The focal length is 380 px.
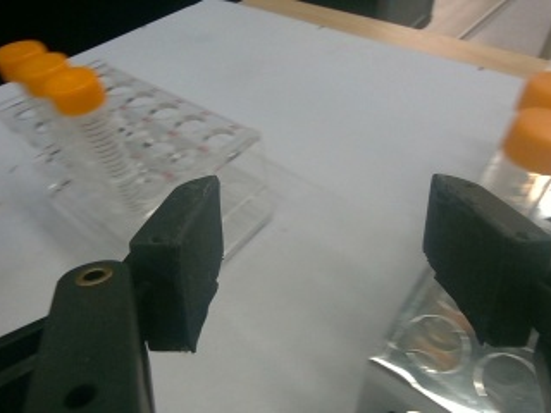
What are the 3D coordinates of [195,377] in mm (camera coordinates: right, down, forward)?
(-40, 86, 191)

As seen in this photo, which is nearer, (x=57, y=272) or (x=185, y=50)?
(x=57, y=272)

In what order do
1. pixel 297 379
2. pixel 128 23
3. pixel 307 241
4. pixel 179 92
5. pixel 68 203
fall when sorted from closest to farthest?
pixel 297 379, pixel 307 241, pixel 68 203, pixel 179 92, pixel 128 23

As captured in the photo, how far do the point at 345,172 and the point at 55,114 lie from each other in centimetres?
19.0

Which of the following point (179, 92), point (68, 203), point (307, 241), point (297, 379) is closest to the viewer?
point (297, 379)

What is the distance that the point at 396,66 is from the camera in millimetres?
388

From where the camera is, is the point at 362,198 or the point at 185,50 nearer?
the point at 362,198

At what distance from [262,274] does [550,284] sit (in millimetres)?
173

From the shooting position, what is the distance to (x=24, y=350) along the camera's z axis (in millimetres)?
66

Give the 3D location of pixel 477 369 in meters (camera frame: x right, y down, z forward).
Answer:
(0.062, 0.050, 0.111)

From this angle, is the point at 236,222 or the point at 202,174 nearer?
the point at 202,174

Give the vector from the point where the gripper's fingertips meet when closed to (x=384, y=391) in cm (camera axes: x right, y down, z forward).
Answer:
(2.2, 5.7, 1.5)

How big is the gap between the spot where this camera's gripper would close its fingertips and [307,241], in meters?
0.132

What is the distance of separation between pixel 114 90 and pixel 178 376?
0.184 meters

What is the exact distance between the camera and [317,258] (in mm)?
233

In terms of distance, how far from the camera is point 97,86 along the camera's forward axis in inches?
6.21

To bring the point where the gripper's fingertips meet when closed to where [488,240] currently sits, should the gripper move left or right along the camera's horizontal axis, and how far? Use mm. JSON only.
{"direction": "right", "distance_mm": 28}

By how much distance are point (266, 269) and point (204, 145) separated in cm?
8.3

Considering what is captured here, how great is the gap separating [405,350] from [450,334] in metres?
0.016

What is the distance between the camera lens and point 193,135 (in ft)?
0.695

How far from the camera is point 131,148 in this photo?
0.209m

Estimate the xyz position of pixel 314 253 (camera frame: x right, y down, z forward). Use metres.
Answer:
(0.025, 0.030, 0.236)

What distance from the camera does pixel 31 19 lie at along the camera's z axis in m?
0.726

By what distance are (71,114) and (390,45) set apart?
0.370 m

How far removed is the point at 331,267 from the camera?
22.8 cm

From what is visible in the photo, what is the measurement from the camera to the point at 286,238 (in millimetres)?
246

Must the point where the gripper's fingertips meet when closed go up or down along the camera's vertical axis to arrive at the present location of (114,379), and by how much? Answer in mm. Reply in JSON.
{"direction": "down", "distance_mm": 16}
